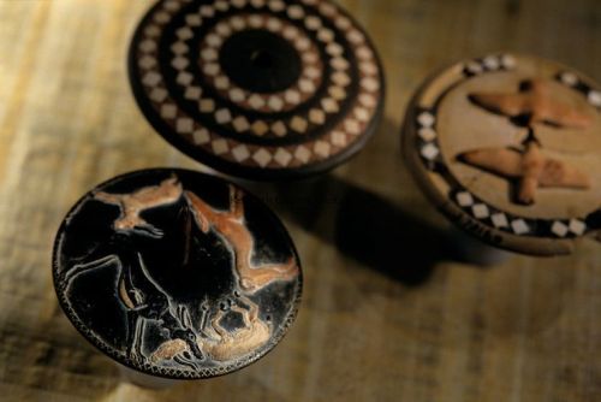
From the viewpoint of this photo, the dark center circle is 48.4 cm away.
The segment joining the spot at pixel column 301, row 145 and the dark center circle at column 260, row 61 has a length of 3.8 cm.
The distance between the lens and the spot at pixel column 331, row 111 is 47.9 cm.
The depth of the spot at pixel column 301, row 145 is 46.9 cm.
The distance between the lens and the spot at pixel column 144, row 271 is 42.3 cm.
